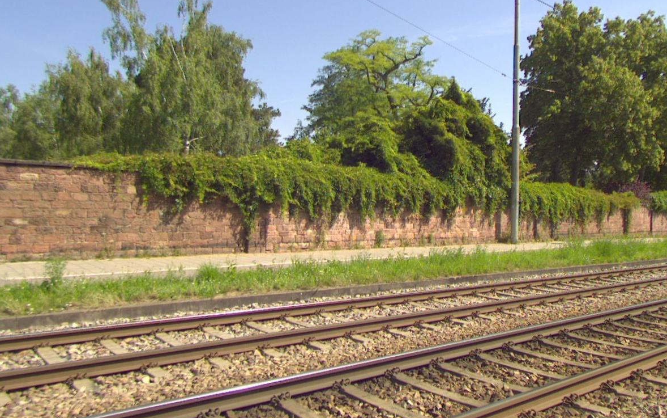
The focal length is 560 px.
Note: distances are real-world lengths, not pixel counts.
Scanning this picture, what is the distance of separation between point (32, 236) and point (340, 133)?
10.3 metres

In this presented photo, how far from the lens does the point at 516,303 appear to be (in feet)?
31.0

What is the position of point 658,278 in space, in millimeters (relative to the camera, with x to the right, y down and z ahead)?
(7651, 1574, 12957)

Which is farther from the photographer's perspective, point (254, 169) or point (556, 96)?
point (556, 96)

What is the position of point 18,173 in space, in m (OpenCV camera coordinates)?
(-6.72, -0.71, 12.24)

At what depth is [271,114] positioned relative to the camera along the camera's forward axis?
58837mm

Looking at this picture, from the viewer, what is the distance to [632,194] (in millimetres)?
33251

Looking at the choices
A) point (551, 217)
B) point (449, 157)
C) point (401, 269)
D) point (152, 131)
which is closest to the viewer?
point (401, 269)

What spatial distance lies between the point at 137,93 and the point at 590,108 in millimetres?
27278

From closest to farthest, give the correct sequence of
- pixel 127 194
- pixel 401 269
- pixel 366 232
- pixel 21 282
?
pixel 21 282 → pixel 401 269 → pixel 127 194 → pixel 366 232

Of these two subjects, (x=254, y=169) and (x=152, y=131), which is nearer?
(x=254, y=169)

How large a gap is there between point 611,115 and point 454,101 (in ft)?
56.8

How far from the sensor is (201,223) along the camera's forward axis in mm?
14775

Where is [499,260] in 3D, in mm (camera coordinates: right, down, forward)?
(4128, 1220, 13802)

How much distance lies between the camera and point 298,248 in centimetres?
1671

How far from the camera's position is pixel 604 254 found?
1683 cm

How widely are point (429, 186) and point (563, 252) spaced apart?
17.6 ft

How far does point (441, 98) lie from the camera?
22210 mm

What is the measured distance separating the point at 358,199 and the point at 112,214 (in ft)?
25.0

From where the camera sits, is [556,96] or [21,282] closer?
[21,282]

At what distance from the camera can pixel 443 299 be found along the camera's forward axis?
10060 mm

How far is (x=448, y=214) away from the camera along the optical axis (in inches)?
847

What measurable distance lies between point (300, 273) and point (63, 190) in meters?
6.11
